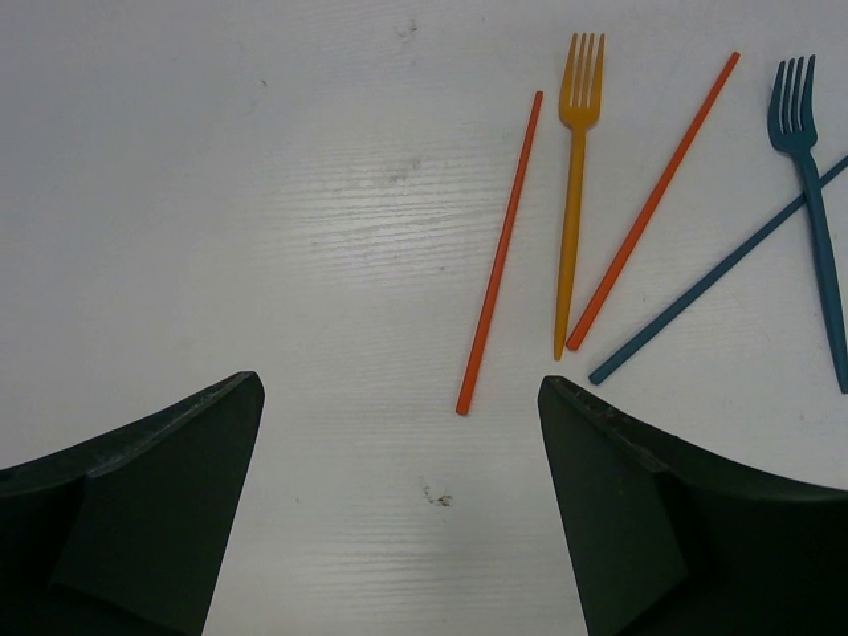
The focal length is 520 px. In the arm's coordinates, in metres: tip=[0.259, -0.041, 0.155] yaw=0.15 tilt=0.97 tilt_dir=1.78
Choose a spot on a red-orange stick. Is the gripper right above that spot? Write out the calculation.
Red-orange stick: at (475, 358)
Going straight down, the gripper lands at: (431, 379)
Offset right in the picture: about 0.024 m
Offset up in the picture: about 0.012 m
Picture right, in the arm's axes = (cos(yaw), sin(yaw)) = (cos(0.15), sin(0.15)) = (0.989, 0.149)
Picture up, in the arm's axes = (-sin(yaw), cos(yaw)) = (-0.149, 0.989)
Move = offset right * picture right + offset up * picture up = 0.024 * (0.989, 0.149) + 0.012 * (-0.149, 0.989) = (0.022, 0.015) m
New position = tip + move = (0.259, -0.041) + (0.022, 0.015) = (0.281, -0.026) m
Distance to move = sqrt(0.022^2 + 0.015^2) = 0.027 m
Lined up (within 0.02 m)? 0.027 >= 0.02, so no
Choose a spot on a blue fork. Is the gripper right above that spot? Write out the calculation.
Blue fork: at (793, 135)
Going straight down, the gripper lands at: (431, 379)
Offset right in the picture: about 0.195 m
Offset up in the picture: about 0.131 m
Picture right, in the arm's axes = (cos(yaw), sin(yaw)) = (cos(0.15), sin(0.15)) = (0.989, 0.149)
Picture up, in the arm's axes = (-sin(yaw), cos(yaw)) = (-0.149, 0.989)
Move = offset right * picture right + offset up * picture up = 0.195 * (0.989, 0.149) + 0.131 * (-0.149, 0.989) = (0.173, 0.159) m
New position = tip + move = (0.259, -0.041) + (0.173, 0.159) = (0.432, 0.118) m
Distance to move = sqrt(0.173^2 + 0.159^2) = 0.235 m
Lined up (within 0.02 m)? 0.235 >= 0.02, so no
